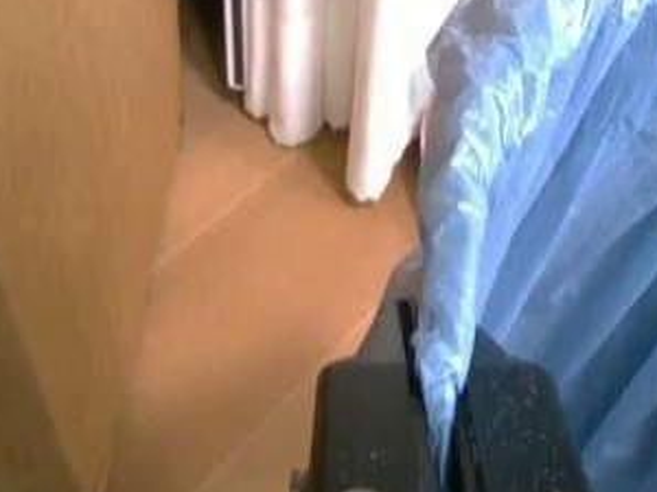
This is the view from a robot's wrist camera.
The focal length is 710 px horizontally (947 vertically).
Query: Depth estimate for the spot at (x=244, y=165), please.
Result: Approximately 24.5 in.
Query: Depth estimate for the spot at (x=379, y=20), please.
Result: Approximately 20.6 in.
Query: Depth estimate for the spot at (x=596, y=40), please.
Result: Approximately 5.9 in.
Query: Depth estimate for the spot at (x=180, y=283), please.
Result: Approximately 21.9 in.
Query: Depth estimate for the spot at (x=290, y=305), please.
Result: Approximately 21.7 in.
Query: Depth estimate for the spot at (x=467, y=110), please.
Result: Approximately 4.9 in.
